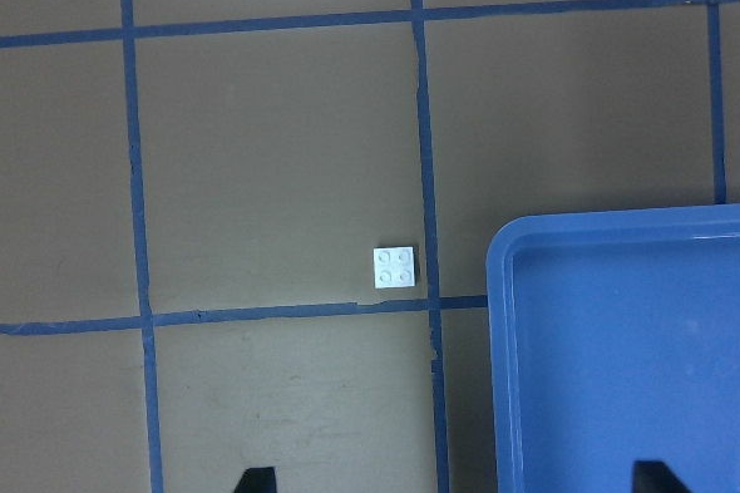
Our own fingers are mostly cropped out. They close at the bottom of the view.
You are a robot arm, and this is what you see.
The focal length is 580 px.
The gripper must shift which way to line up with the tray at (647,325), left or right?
right
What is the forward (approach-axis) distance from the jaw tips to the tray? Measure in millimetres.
322mm
